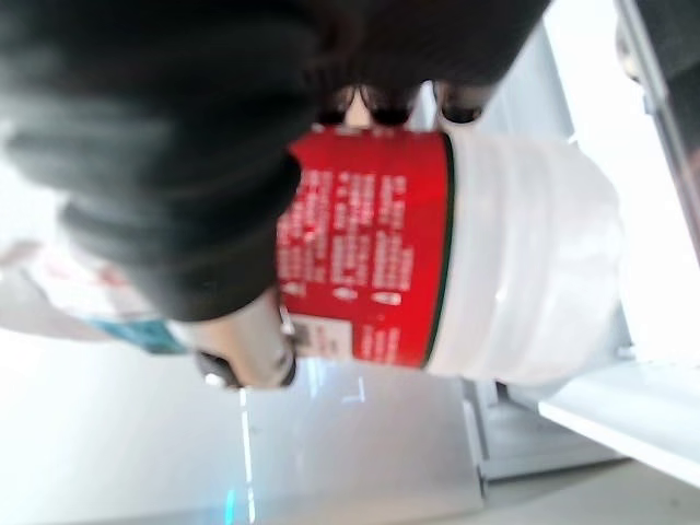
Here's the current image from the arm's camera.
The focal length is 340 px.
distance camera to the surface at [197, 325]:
3 inches
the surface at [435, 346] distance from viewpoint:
4 inches
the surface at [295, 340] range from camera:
4 inches
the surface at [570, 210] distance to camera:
3 inches
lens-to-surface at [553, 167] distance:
4 inches
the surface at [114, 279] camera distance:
4 inches
